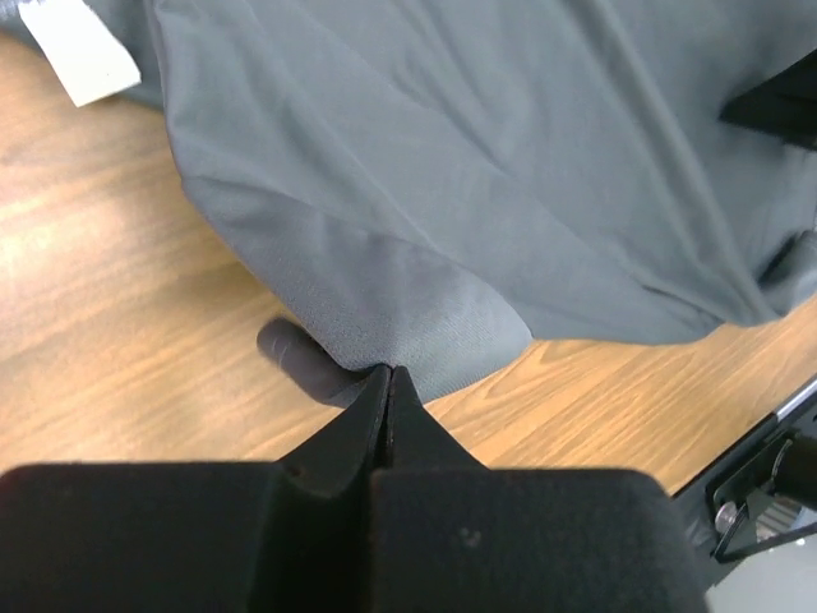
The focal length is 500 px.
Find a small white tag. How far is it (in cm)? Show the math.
Position in the image: (92, 64)
Endpoints: (49, 61), (105, 27)
Size in pixels = √((105 − 49)² + (61 − 27)²) = 66 px
Physical size ≈ 2.4 cm
Depth = focal length × physical size ÷ size in pixels = 500 × 2.4 ÷ 66 = 18.2 cm
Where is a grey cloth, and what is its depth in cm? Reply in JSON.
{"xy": [455, 179], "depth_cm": 27.2}
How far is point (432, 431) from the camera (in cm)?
9.3
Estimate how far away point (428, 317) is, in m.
0.19
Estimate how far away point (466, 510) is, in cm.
3.2
